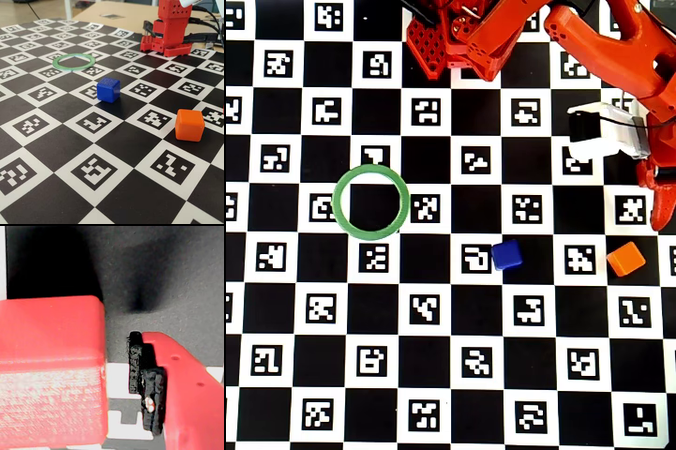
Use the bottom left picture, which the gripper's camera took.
### How far does the camera sit from the point at <223, 277>, in cm? Number only.
6

### So how far away from us is the point at <116, 293> in this picture, in cm? Number only.
7

### What depth would a depth sensor at the camera report for the point at <213, 335>, in cm? Number only.
7

